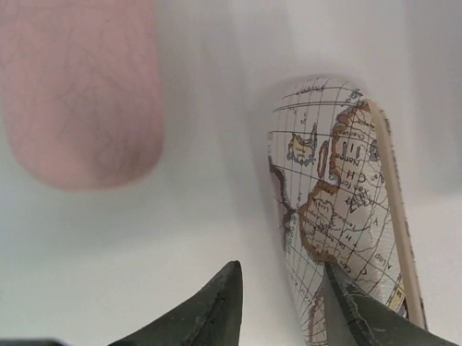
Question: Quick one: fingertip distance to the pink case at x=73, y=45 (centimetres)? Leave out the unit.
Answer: 11.9

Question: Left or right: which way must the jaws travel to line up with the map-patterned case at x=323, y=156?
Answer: right

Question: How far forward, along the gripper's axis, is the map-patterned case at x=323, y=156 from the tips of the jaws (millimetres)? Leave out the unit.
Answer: 27

